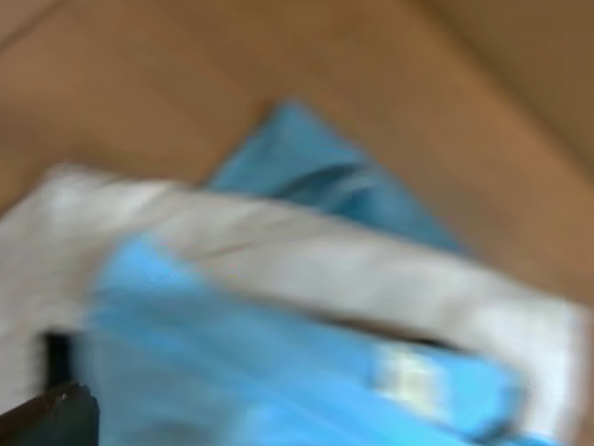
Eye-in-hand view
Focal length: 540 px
depth to the surface at 377,438 (inches) = 8.3
the surface at 354,46 camera range (inches) = 15.4
the surface at 354,17 depth (inches) = 15.6
